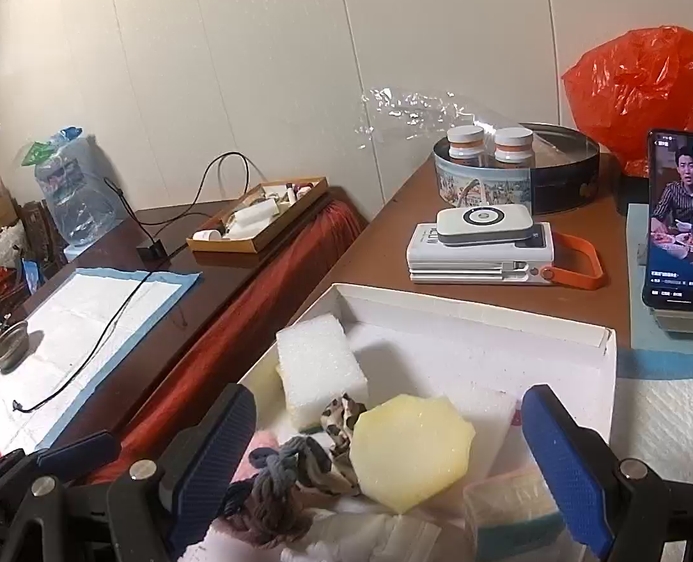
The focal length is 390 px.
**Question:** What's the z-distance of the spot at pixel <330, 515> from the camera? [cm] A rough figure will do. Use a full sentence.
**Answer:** Seen from the camera, the spot at pixel <330, 515> lies at a depth of 20 centimeters.

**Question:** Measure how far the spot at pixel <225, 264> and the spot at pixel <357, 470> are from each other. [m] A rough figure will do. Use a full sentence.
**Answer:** The vector from the spot at pixel <225, 264> to the spot at pixel <357, 470> has a length of 0.59 meters.

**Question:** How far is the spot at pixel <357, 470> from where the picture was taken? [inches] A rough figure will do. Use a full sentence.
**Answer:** In camera coordinates, the spot at pixel <357, 470> has a depth of 8 inches.

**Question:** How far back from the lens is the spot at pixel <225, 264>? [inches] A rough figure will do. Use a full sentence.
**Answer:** The camera sees the spot at pixel <225, 264> at a depth of 28 inches.

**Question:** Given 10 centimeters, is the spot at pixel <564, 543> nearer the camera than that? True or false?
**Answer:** False

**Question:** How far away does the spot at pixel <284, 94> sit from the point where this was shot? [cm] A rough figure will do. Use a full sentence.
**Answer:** The spot at pixel <284, 94> has a depth from the camera of 84 centimeters.

